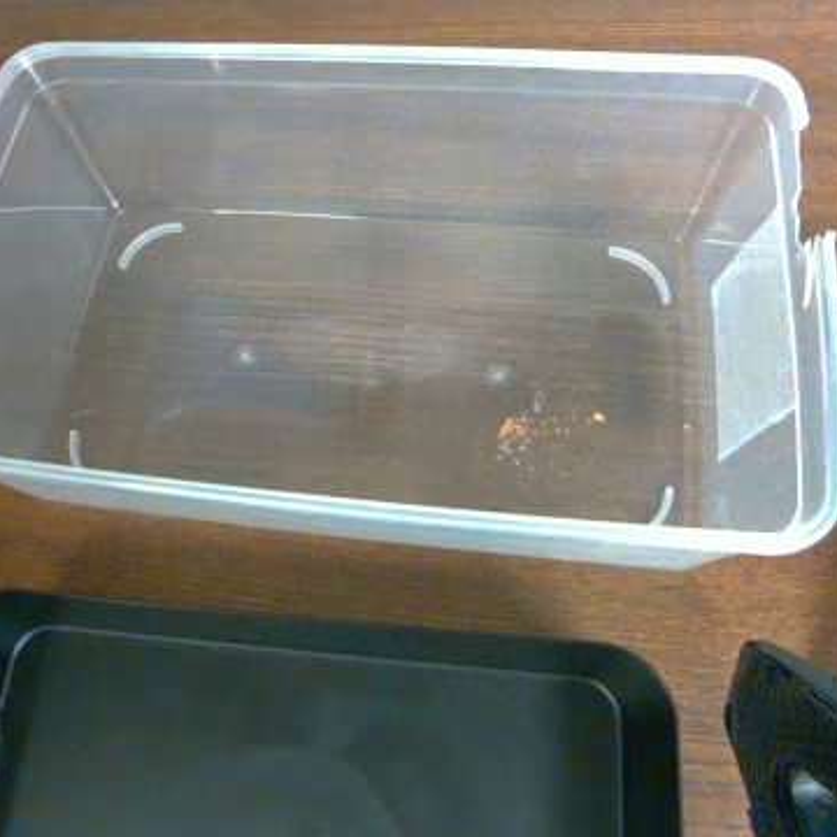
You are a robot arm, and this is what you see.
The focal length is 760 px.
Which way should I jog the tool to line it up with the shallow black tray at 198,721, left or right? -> left
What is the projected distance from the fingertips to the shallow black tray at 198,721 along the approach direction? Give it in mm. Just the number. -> 146
